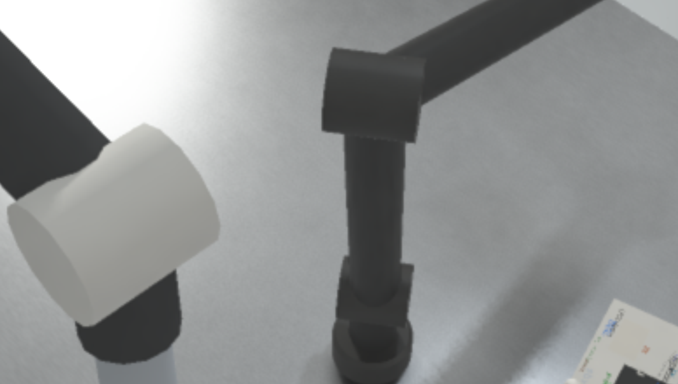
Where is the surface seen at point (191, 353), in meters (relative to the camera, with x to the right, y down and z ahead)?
(-0.137, 0.150, 1.381)

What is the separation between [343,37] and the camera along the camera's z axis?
1.637m

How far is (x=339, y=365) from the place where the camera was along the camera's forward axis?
1360mm

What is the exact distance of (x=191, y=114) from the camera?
5.131 ft

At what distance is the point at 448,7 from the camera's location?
1.668 meters

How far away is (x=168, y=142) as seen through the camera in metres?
0.716

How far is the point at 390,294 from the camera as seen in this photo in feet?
4.139

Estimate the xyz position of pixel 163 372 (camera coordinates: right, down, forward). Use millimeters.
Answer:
(-91, 94, 775)

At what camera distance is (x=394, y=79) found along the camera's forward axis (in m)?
0.950

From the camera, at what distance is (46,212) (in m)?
0.688

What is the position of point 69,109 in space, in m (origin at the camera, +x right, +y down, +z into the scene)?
(-0.132, -0.041, 0.730)

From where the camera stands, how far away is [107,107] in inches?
61.74
